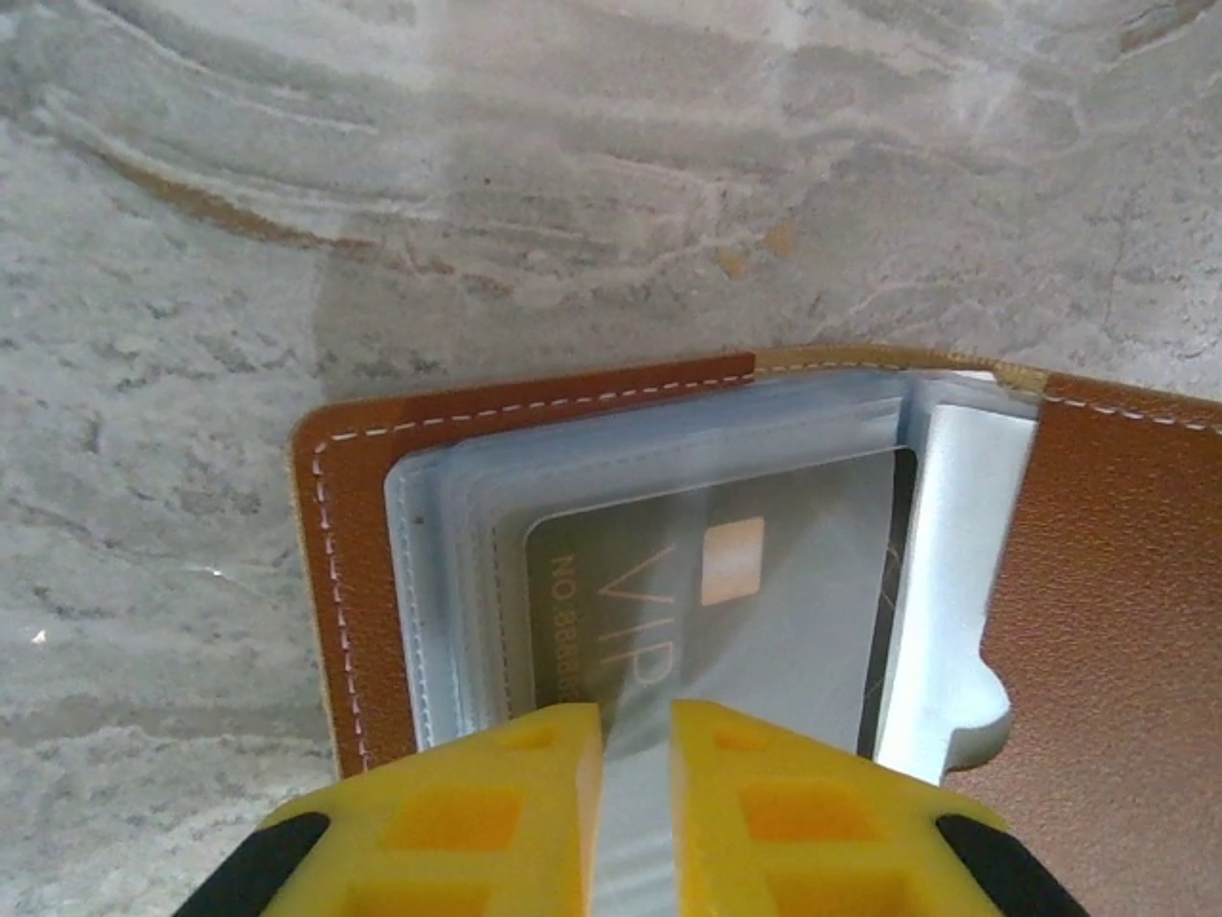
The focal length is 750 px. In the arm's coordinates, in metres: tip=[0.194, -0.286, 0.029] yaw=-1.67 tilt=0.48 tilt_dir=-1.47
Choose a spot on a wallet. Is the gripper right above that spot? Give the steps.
Wallet: at (1100, 648)
Going straight down, the gripper lands at: (626, 735)
Gap right in the image: about 0.057 m
Gap up in the image: about 0.009 m
Image right, in the arm's axes = (cos(yaw), sin(yaw)) = (cos(-1.67), sin(-1.67)) = (-0.099, -0.995)
Image up, in the arm's axes = (-sin(yaw), cos(yaw)) = (0.995, -0.099)
Move = gap right * image right + gap up * image up = 0.057 * (-0.099, -0.995) + 0.009 * (0.995, -0.099) = (0.003, -0.058) m
Goal = tip + move = (0.194, -0.286) + (0.003, -0.058) = (0.197, -0.344) m
Distance to move = sqrt(0.003^2 + (-0.058)^2) = 0.058 m
Lined up (within 0.02 m)? 0.058 >= 0.02, so no
